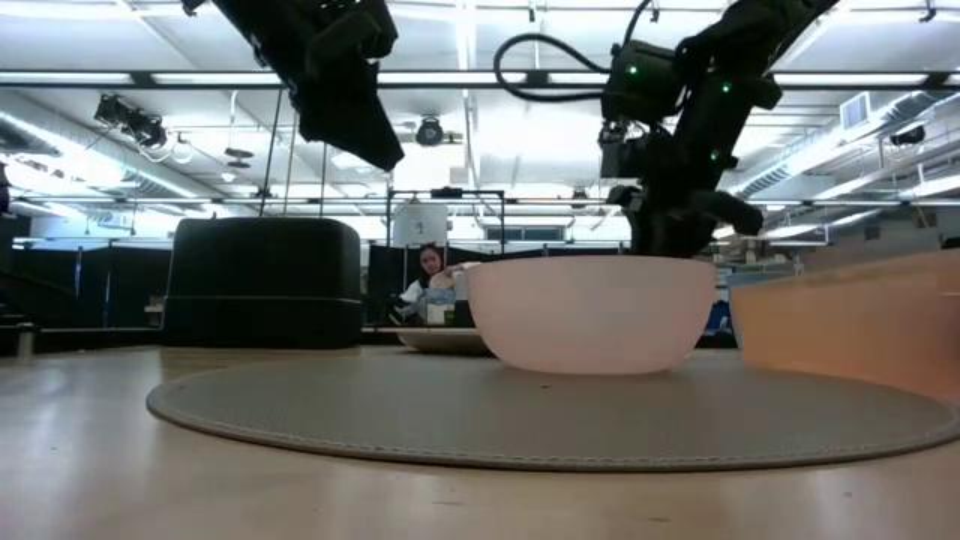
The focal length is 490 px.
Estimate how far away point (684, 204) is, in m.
0.400
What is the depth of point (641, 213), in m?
0.493
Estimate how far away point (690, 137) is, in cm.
43.7
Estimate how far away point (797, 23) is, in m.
0.424
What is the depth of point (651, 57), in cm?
46.6
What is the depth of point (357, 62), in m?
0.384
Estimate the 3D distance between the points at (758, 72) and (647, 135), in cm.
15.8
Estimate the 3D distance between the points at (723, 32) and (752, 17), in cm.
2.5
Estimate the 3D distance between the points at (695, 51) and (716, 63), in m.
0.049
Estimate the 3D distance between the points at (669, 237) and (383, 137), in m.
0.272
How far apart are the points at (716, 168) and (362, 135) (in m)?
0.315
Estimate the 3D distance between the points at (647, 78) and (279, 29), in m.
0.322
